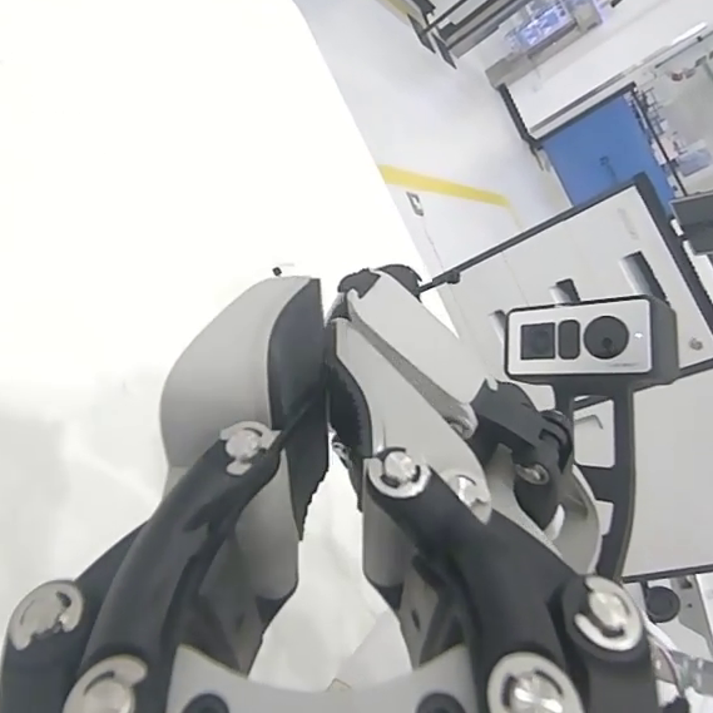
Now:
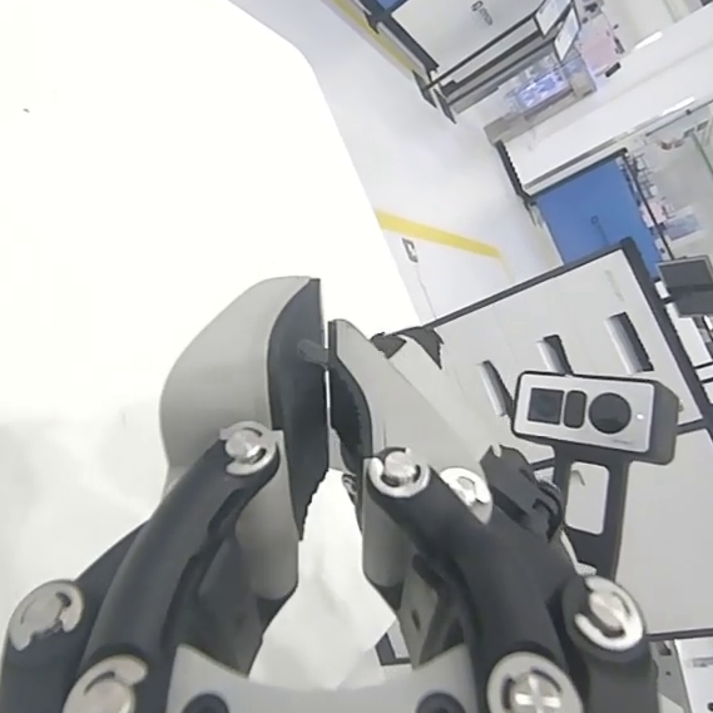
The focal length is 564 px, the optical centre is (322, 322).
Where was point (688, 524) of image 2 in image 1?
[707, 461]
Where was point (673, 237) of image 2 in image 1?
[686, 173]
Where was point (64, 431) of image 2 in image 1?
[63, 407]
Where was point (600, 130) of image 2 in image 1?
[607, 65]
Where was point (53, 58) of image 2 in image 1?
[20, 18]
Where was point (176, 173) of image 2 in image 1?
[161, 134]
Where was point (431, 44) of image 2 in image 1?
out of view
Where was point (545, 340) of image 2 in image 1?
[558, 285]
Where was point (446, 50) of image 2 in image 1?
out of view
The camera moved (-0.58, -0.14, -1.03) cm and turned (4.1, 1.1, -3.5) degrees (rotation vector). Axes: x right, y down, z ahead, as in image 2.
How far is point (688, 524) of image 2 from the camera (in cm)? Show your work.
Match in image 1: (707, 461)
Lens distortion: small
With the camera's turn undone = (707, 461) rotated by (-4.1, -1.1, 3.5) degrees = (689, 526)
Parallax in y = 526 - 524 = 2 px, too small to triangulate
Depth ≈ 89.0 cm
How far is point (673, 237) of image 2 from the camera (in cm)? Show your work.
Match in image 1: (686, 173)
Lens distortion: small
With the camera's turn undone = (686, 173) rotated by (-4.1, -1.1, 3.5) degrees = (673, 238)
Parallax in y = 238 - 237 = 1 px, too small to triangulate
Depth ≈ 387.5 cm
